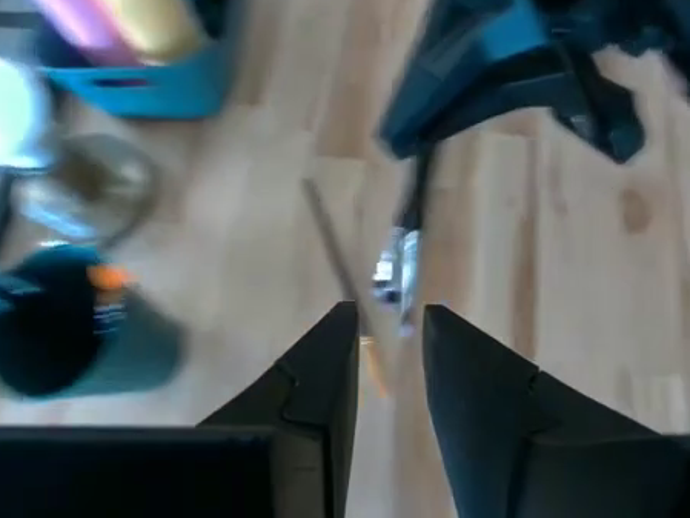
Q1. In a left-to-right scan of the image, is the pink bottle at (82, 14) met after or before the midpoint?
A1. Before

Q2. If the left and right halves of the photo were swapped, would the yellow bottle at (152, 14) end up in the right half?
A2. Yes

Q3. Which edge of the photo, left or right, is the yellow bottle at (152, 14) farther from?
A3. Right

